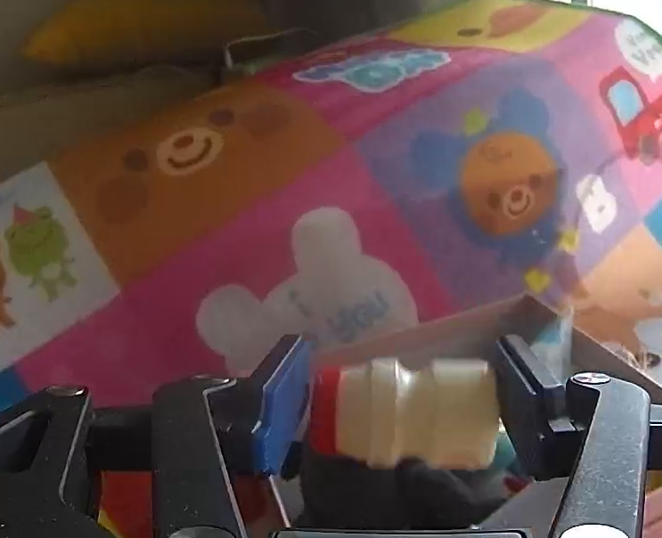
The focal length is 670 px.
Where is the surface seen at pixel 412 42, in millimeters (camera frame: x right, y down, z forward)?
(81, -232, 653)

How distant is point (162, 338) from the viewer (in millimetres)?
451

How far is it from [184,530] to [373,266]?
416 mm

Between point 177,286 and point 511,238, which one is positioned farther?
point 511,238

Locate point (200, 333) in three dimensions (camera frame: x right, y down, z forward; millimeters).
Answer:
(-90, 46, 456)

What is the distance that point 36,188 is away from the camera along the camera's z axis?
465mm

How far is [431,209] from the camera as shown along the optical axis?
1.610 feet

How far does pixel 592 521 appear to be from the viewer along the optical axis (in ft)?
0.220

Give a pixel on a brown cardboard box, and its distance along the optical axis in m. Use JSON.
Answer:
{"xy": [432, 333], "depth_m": 0.412}

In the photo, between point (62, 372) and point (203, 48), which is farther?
point (203, 48)

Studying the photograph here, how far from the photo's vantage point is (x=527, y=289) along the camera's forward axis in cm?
51.5

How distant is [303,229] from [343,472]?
210 mm

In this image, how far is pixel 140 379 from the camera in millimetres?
444

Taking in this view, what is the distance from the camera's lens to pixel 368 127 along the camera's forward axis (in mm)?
495

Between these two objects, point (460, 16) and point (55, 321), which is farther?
point (460, 16)

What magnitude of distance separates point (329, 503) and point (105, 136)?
1.115 ft

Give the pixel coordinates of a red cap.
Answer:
[327, 411]

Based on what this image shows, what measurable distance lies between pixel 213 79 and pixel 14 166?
0.353 meters

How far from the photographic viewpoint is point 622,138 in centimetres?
54.1
